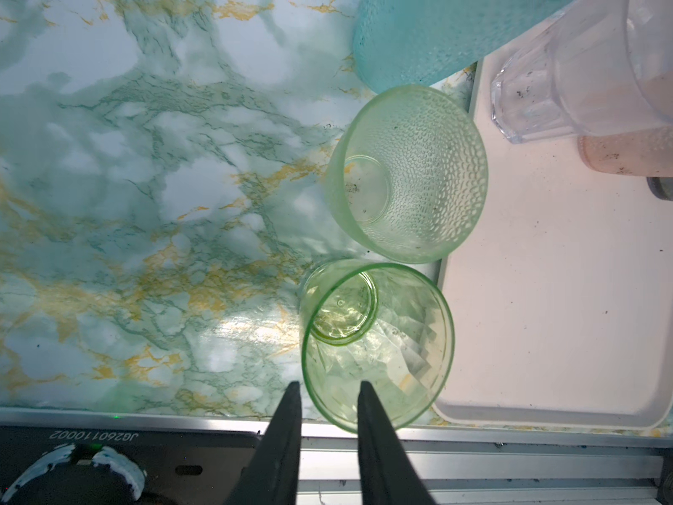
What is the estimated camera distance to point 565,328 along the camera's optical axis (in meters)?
0.26

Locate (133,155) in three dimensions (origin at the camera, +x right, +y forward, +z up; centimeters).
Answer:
(-12.2, 16.2, 5.5)

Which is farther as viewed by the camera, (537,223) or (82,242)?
(537,223)

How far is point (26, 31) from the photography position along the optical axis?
142 mm

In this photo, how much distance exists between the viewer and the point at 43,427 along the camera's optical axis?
163 mm

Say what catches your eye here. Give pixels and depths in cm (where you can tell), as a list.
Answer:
- marbled table (81, 196): 15.8 cm
- dimpled glass (409, 174)
- tray (562, 305): 25.6 cm

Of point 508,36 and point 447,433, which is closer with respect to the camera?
point 508,36

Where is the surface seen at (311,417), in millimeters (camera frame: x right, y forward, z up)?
(-18, 209, -110)

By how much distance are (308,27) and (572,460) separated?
410 millimetres

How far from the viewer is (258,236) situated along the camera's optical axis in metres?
0.19

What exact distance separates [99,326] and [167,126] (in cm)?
12.0

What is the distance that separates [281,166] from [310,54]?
0.236 ft

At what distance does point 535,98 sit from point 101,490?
33.4cm

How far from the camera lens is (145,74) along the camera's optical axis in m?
0.16

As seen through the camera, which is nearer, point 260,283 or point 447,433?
point 260,283

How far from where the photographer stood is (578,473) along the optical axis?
11.19 inches

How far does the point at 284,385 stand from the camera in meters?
0.20

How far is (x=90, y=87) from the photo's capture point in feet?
0.50
